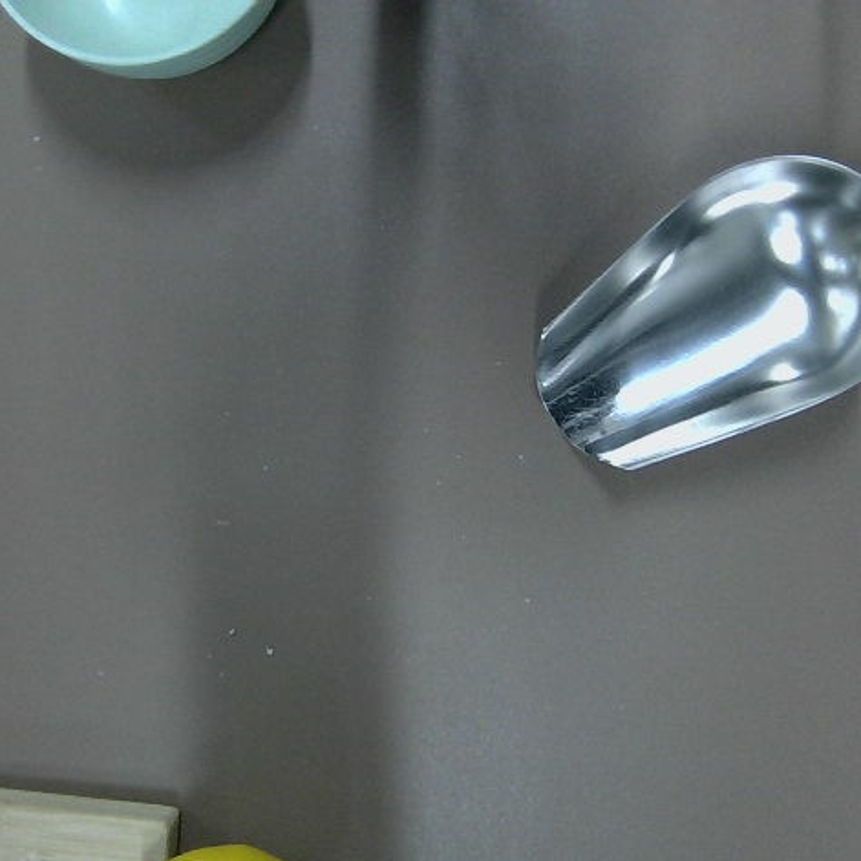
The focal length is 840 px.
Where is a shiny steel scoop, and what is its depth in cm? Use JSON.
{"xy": [766, 297], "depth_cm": 34.9}
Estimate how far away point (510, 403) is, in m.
0.379
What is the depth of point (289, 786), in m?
0.384
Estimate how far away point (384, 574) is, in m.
0.382
